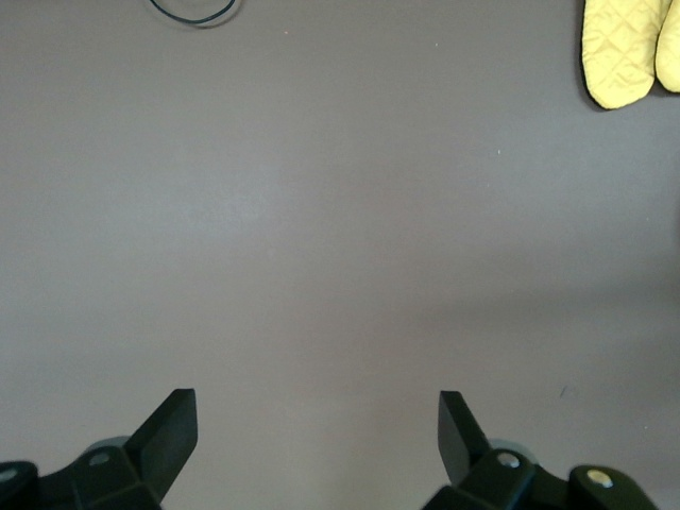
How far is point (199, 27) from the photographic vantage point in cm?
60.2

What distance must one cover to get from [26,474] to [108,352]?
634 mm

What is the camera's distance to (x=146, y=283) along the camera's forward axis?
2.090 ft

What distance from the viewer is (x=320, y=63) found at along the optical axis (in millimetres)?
600

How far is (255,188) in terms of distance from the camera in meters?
0.619

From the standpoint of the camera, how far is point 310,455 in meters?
0.653

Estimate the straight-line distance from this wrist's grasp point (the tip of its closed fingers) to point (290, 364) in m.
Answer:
0.492

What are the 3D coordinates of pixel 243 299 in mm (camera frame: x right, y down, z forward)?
(-153, 61, 634)

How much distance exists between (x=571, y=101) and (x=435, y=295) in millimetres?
345

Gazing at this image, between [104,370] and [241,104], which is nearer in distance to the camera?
[241,104]

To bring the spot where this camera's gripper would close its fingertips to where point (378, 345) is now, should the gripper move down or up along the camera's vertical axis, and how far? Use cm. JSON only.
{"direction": "down", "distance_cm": 7.0}

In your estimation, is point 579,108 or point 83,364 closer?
point 579,108

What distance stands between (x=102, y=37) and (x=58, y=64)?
78 mm

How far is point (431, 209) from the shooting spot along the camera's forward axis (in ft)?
2.010

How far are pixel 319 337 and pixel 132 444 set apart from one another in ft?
1.720

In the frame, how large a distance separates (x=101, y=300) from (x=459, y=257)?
1.832 ft

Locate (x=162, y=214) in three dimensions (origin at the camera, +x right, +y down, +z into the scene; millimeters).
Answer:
(-277, -70, 627)

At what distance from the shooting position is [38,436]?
0.665 metres

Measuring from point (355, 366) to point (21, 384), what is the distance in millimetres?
538

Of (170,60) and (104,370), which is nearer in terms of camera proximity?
(170,60)

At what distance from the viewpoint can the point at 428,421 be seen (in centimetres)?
64.2

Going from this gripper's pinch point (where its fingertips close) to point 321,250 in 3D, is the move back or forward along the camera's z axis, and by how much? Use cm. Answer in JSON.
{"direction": "forward", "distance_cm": 45.9}

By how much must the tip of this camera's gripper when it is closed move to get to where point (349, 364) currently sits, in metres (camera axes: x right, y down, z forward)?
(0.019, 0.101, 0.474)

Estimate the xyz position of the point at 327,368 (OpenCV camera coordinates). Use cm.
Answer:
(-2.4, 16.8, 63.9)

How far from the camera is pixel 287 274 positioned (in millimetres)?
628
